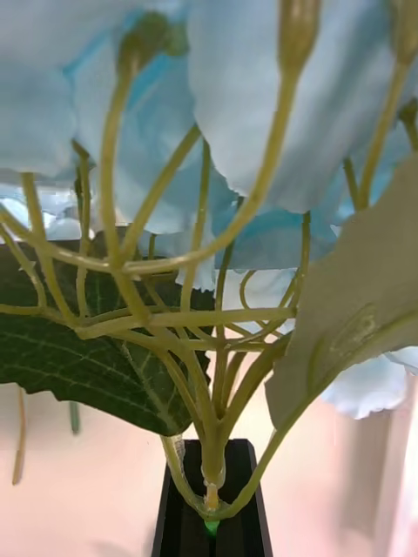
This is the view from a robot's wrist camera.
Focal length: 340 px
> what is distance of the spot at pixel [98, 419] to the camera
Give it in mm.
Around 316mm.
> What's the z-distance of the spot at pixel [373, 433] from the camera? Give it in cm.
28.8cm, roughly.
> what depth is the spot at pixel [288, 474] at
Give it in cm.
The camera is 30.3cm from the spot at pixel [288, 474].
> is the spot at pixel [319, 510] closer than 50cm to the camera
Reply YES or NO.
YES.
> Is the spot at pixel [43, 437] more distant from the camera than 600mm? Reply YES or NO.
NO.
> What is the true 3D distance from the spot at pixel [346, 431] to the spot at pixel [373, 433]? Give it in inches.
Roughly 0.9in.
